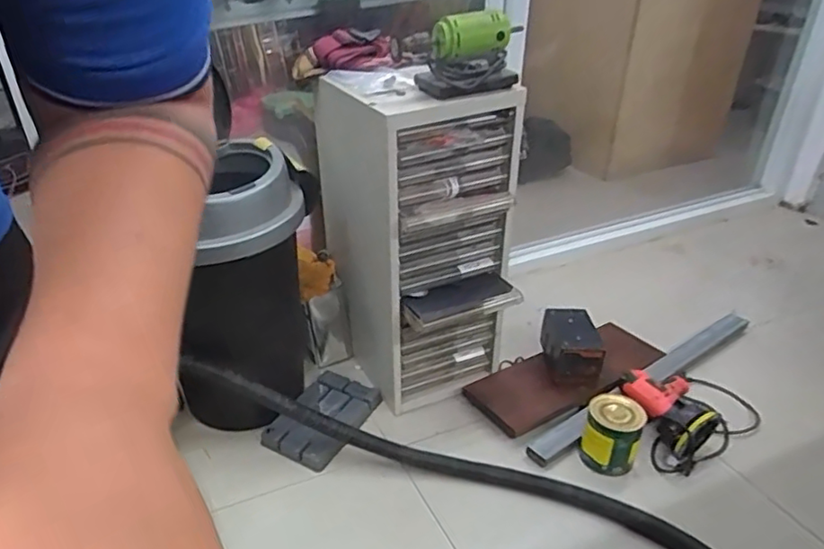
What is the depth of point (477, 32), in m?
0.996
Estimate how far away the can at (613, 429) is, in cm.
124.0
